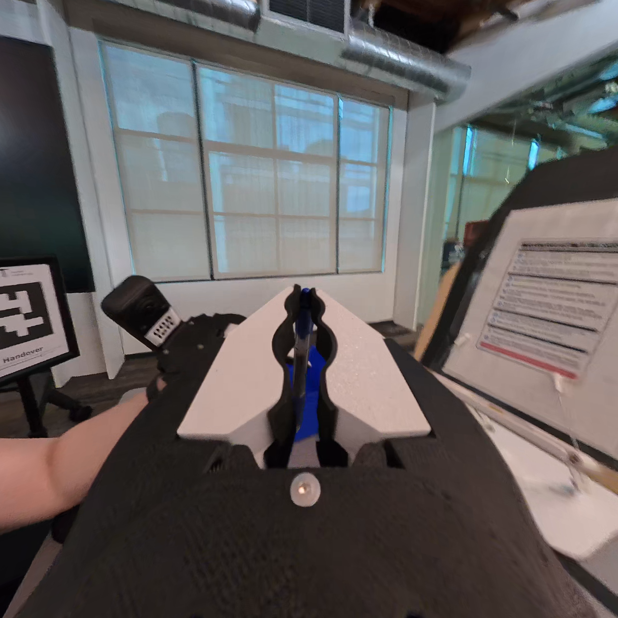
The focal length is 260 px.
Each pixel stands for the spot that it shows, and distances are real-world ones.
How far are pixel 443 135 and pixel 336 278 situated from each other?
6.962ft

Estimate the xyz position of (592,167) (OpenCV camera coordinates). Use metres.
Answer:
(0.417, -0.208, 0.382)

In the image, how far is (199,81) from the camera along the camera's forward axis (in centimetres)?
244.9

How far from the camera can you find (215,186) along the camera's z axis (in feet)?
8.780

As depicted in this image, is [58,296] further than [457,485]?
Yes

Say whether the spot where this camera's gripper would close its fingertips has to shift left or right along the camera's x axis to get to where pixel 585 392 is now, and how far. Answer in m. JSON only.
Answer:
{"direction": "right", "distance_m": 0.315}

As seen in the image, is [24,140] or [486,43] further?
[486,43]

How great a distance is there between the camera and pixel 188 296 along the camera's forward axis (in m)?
2.726

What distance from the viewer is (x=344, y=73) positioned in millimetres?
2801

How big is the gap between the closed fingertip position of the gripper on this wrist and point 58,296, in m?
0.921

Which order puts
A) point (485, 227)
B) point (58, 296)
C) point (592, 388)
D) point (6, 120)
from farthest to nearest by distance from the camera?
point (6, 120)
point (58, 296)
point (485, 227)
point (592, 388)

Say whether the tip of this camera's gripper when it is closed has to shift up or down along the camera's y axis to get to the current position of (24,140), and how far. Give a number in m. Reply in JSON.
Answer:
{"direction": "up", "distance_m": 0.654}

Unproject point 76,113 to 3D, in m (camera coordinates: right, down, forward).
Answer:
(-1.805, -1.515, 2.009)

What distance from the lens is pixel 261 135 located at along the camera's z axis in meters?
2.750

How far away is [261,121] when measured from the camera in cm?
272.1

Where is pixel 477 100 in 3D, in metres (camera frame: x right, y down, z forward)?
(1.684, -2.079, 2.587)

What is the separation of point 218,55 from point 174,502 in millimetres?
3457

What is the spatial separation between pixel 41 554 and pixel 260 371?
484 millimetres

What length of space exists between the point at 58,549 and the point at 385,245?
367.1cm

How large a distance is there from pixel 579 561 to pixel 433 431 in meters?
0.458

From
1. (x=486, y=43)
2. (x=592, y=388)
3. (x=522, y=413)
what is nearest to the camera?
(x=592, y=388)

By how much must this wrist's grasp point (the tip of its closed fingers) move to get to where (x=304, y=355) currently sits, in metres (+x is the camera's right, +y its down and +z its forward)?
(-0.001, 0.043, 0.014)

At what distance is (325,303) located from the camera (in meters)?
0.115

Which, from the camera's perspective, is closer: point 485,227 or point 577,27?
point 485,227

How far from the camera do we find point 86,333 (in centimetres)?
223.2

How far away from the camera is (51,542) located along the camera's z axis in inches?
13.06

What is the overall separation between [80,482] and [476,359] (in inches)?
23.29
